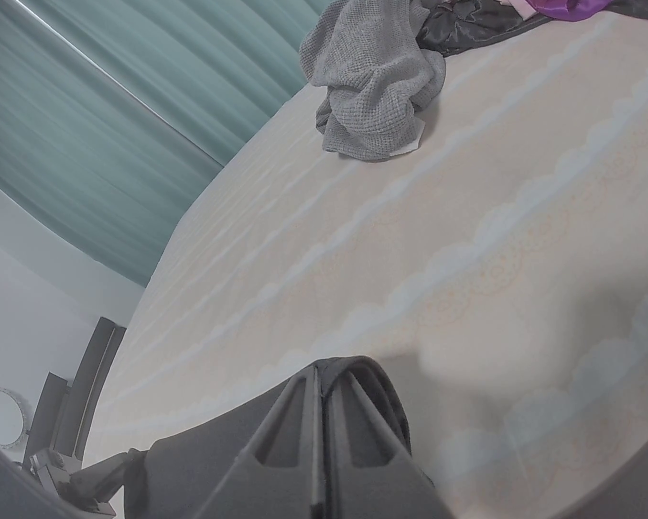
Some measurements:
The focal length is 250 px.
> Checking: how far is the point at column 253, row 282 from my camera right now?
244 millimeters.
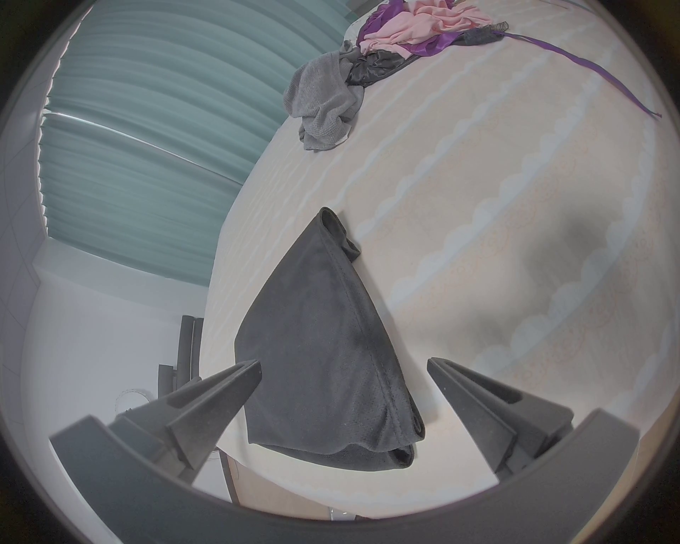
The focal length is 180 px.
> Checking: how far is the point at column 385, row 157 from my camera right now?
187 millimeters.
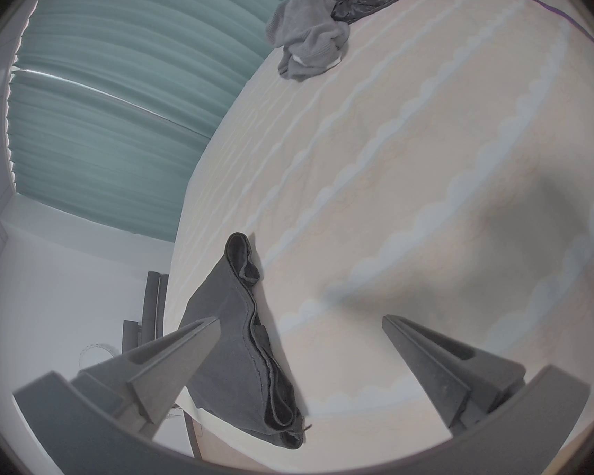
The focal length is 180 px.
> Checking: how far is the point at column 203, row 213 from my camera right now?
506 millimeters.
